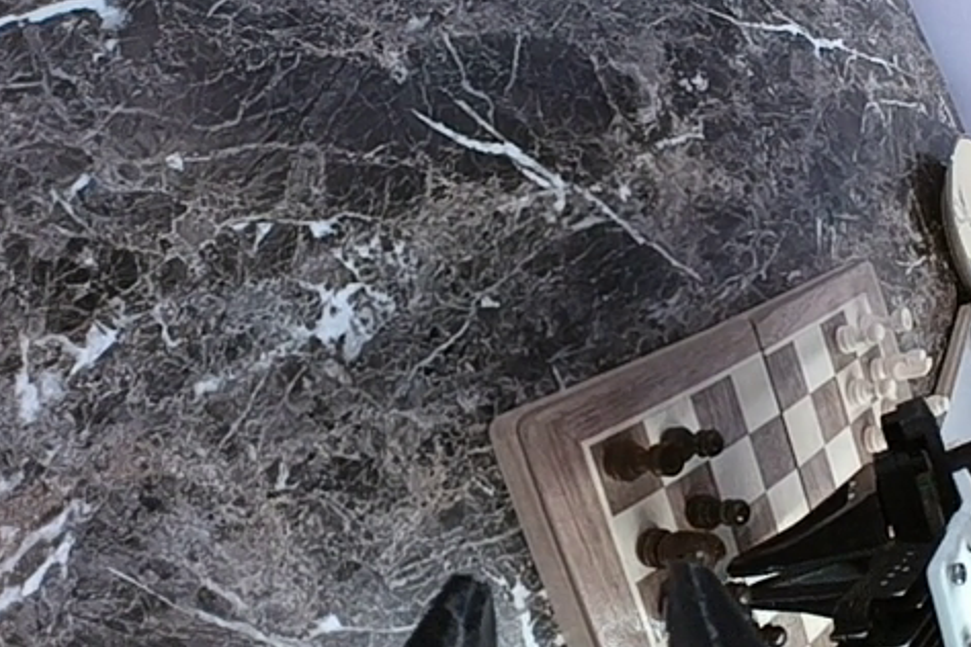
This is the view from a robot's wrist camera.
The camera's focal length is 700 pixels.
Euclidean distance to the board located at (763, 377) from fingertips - 0.261 m
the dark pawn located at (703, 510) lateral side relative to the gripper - Right
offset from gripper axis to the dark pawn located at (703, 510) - Right by 0.055 m, down by 0.137 m
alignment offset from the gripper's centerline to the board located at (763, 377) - Right by 0.094 m, down by 0.117 m
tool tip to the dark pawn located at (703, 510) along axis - 0.144 m
